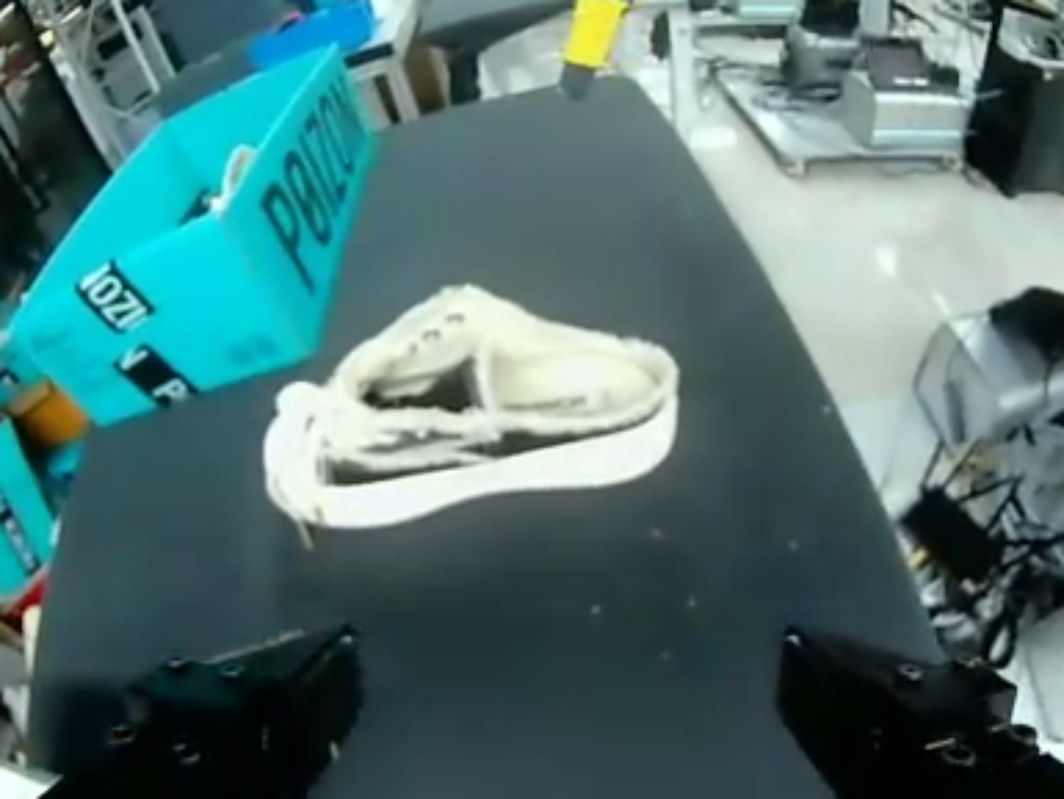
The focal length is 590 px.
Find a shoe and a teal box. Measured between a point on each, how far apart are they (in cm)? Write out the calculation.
Shoe: pixel (509, 374), depth ≈ 35.4 cm
Teal box: pixel (178, 291), depth ≈ 36.7 cm
Difference across the image ≈ 27.3 cm
Depth difference = 36.7 − 35.4 = 1.3 cm
Straight-line distance = √(difference across the image² + depth difference²) = √(27.3² + 1.3²) = 27.3 cm
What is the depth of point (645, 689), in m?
0.278
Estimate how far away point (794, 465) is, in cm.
33.4
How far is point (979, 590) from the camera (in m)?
0.800
